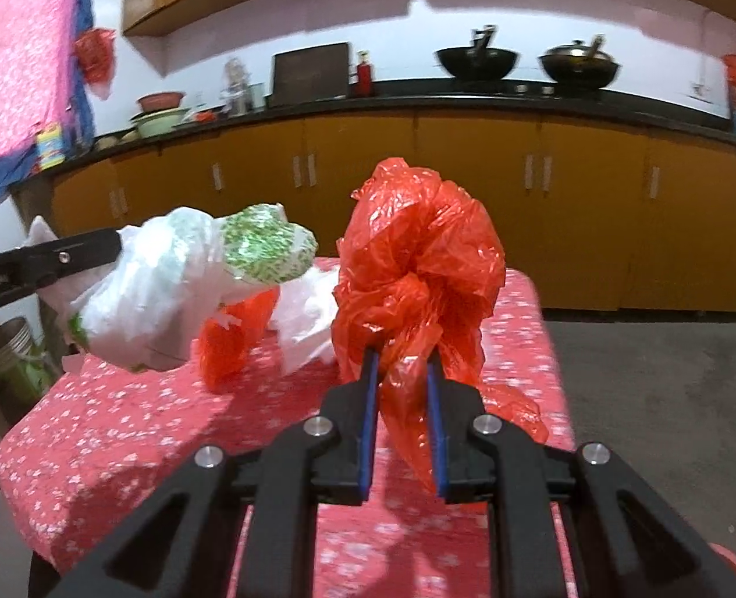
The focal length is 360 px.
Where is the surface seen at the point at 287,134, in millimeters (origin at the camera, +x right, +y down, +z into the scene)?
(-284, -549, 1095)

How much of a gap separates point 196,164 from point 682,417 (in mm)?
1898

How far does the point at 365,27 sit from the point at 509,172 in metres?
1.037

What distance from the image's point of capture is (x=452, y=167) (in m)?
1.004

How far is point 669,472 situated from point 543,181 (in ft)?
2.957

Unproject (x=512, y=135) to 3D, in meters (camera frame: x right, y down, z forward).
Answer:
(0.415, -0.473, 0.900)

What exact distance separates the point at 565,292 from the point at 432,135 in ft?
2.262

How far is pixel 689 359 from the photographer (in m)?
0.839

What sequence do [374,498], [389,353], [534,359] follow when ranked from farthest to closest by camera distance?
[534,359] → [374,498] → [389,353]

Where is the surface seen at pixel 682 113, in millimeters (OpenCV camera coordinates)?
(1441, -833, 989)

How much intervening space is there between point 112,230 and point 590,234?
1.182m

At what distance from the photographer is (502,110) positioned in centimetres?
87.3

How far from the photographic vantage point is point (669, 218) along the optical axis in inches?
32.93

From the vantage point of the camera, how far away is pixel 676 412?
68.7 centimetres

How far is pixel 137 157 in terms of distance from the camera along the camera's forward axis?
3.877ft

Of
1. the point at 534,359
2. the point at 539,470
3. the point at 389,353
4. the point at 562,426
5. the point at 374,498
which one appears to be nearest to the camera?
the point at 539,470

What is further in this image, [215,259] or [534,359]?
[534,359]

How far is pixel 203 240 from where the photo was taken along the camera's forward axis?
0.167 metres

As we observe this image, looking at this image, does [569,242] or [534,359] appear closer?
[534,359]

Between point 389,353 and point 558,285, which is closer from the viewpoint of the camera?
point 389,353

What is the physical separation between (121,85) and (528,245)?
2.248 m

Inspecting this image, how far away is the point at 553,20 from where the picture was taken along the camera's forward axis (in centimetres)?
102.7

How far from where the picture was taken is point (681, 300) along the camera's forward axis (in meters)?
0.948
